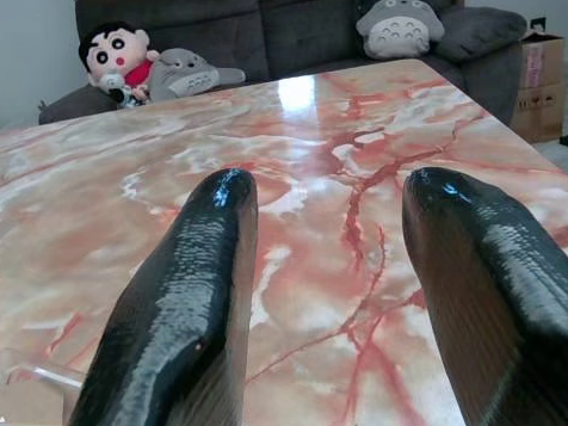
In camera coordinates, point 306,154 has a depth of 44.3cm.
In camera coordinates, point 374,217 has a depth of 32.3cm.
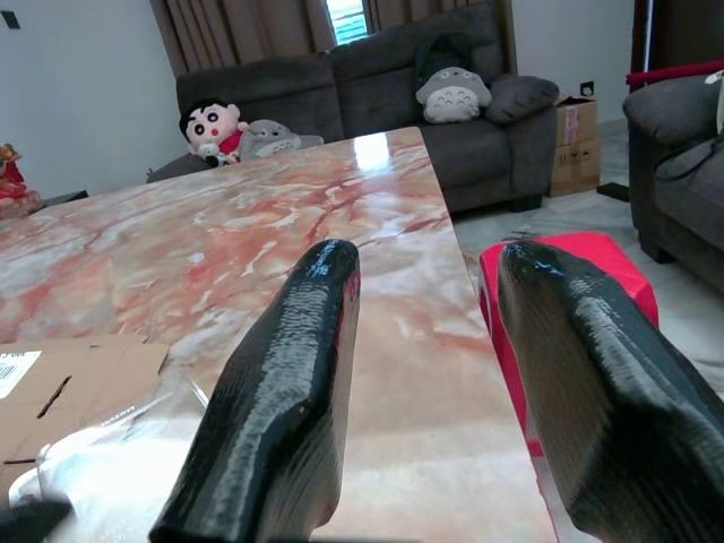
In camera coordinates, point 86,336 has a depth of 41.0cm.
In camera coordinates, point 382,343 has a depth of 30.9cm.
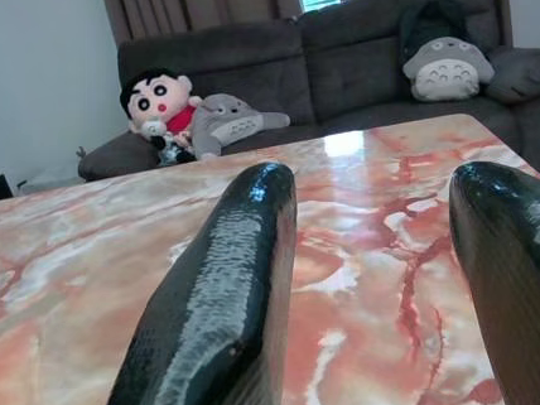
In camera coordinates, point 333,154 has a depth of 66.8cm.
In camera coordinates, point 121,327 has a depth of 38.3cm.
